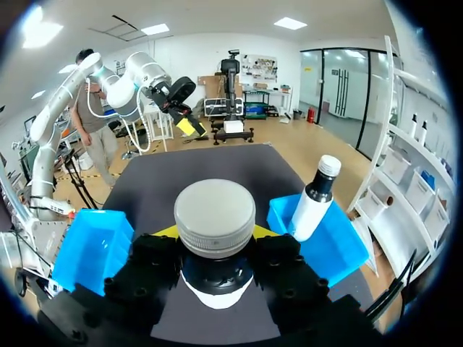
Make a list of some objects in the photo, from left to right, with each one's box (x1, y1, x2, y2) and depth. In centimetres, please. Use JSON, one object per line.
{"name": "white stool", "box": [143, 106, 174, 152], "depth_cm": 281.9}
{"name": "cardboard box", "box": [197, 75, 242, 98], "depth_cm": 340.2}
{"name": "black tripod", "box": [211, 50, 254, 145], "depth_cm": 198.4}
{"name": "white pegboard", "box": [241, 54, 278, 82], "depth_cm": 350.6}
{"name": "blue plastic bin", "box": [267, 194, 368, 287], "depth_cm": 25.0}
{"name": "red fire extinguisher", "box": [307, 108, 315, 124], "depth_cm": 358.2}

